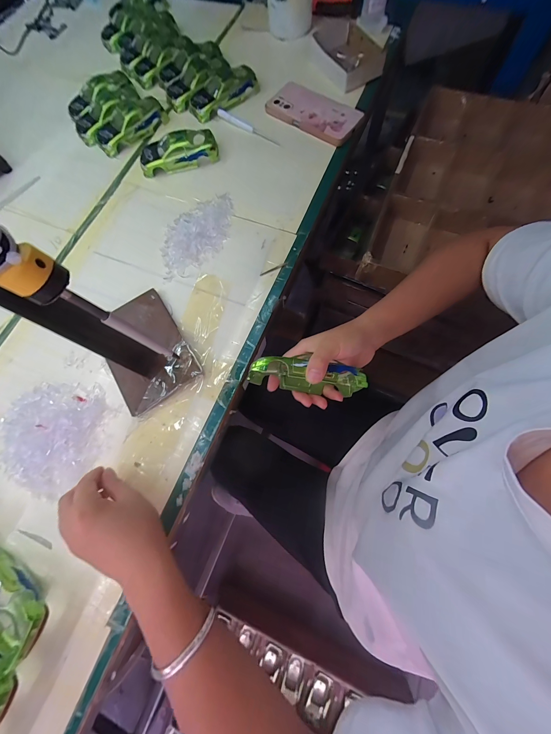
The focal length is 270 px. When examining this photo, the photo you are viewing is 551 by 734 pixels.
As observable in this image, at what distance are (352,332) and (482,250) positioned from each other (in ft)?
0.63

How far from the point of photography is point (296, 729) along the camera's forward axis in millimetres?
223

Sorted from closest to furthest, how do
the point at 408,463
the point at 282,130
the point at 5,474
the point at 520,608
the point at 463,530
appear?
the point at 520,608, the point at 463,530, the point at 408,463, the point at 5,474, the point at 282,130

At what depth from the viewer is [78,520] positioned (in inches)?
9.02

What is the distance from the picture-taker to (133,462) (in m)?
0.32

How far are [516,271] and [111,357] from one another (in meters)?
0.43

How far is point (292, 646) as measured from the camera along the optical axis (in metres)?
0.79

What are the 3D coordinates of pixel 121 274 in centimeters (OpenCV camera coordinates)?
(-22.6, -13.7, 39.6)

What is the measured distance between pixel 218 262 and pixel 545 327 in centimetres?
37.0

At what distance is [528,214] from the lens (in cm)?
51.1

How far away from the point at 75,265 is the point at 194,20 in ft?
1.88

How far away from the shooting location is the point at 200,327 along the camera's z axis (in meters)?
0.36

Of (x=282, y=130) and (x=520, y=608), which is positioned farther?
(x=282, y=130)

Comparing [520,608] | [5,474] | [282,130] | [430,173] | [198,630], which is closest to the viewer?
[520,608]

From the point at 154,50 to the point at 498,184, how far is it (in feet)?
2.20

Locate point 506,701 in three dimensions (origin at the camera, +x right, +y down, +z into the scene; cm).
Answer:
(11.0, 15.9, 12.8)

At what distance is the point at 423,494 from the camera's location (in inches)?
8.94

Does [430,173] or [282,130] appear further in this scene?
[430,173]

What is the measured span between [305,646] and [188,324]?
1.01 meters

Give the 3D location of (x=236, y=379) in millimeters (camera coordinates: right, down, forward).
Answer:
(-49, 16, 341)

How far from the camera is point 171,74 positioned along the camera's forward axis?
1.553ft

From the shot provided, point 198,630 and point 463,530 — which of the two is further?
point 198,630

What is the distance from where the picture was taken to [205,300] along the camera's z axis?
1.238ft
